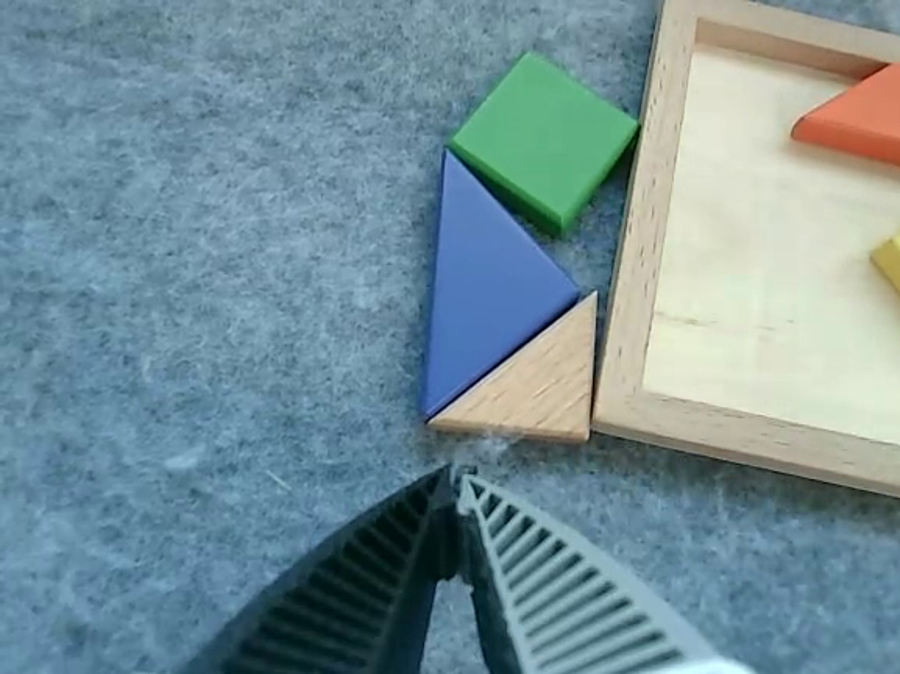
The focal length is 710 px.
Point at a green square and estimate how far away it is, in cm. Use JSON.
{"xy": [546, 138], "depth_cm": 16.1}
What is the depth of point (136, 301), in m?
0.148
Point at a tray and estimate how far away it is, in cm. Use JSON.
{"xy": [629, 281], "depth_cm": 15.7}
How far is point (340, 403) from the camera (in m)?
0.146
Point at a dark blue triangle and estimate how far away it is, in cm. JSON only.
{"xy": [485, 290], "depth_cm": 15.2}
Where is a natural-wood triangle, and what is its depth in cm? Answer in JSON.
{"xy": [540, 392], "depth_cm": 14.6}
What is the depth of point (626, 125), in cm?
16.3
